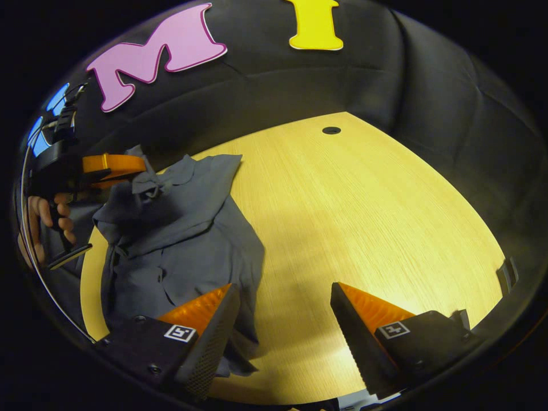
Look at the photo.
Prompt: Which of the wooden table seen at x=370, y=217 and the spot at x=343, y=279 is at the greater distance from the camera?
Response: the wooden table seen at x=370, y=217

Prompt: Which of the spot at x=361, y=83 and the grey button-up shirt seen at x=181, y=240 is at the greater distance from the camera?
Response: the spot at x=361, y=83

Prompt: Which of the spot at x=246, y=338 and the spot at x=283, y=165 is at the greater distance from the camera?
Response: the spot at x=283, y=165

Prompt: Which of the spot at x=397, y=151 and the spot at x=137, y=264 is at the greater distance from the camera?
Response: the spot at x=397, y=151

